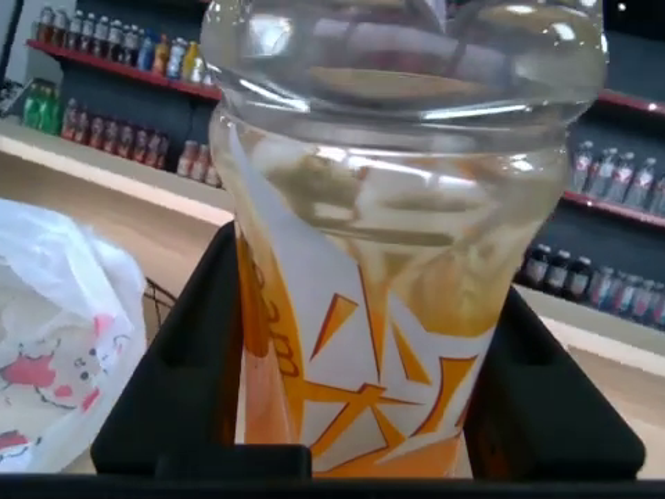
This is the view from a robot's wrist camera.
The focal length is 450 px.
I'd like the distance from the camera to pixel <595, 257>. 64.8 in
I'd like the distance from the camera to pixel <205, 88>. 64.3 in
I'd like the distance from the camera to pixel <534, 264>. 61.5 in
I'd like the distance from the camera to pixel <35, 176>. 24.2 in
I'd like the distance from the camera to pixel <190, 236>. 23.2 in
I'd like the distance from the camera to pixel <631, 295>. 58.8 in
